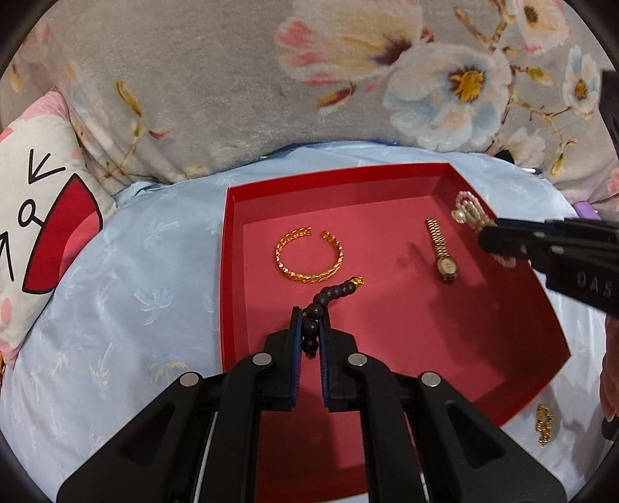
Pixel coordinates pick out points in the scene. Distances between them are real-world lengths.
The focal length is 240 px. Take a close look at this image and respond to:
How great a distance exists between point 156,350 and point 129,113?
32.1 cm

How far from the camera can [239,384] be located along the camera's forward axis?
0.059 m

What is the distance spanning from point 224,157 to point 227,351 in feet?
0.988

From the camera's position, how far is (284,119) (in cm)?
29.0

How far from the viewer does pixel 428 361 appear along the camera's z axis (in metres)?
0.148

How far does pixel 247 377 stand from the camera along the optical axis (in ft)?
0.205

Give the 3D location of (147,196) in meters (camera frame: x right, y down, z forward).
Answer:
(-0.246, -0.084, 0.294)

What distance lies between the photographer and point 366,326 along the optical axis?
0.170m

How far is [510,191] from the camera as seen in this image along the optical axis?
0.821 ft

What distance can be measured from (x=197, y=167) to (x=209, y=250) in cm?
18.4

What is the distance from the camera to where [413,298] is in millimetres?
181

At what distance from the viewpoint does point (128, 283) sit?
0.201 meters

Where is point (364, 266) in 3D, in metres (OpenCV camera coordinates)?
(0.048, 0.013, 0.203)

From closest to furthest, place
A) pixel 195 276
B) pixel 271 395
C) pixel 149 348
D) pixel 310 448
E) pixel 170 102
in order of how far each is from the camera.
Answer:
pixel 271 395 → pixel 310 448 → pixel 149 348 → pixel 195 276 → pixel 170 102

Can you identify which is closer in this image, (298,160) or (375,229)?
(375,229)

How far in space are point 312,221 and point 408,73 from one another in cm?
23.7

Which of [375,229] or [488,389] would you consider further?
[375,229]

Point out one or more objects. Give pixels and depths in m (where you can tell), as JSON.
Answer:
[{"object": "shallow red cardboard tray", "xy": [232, 248], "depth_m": 0.184}, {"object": "pale blue satin bedspread", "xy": [116, 310], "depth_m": 0.181}, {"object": "open gold chain-link bangle", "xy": [310, 257]}, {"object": "loose gold chain", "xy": [544, 424]}, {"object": "dark wooden bead bracelet", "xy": [333, 292]}]
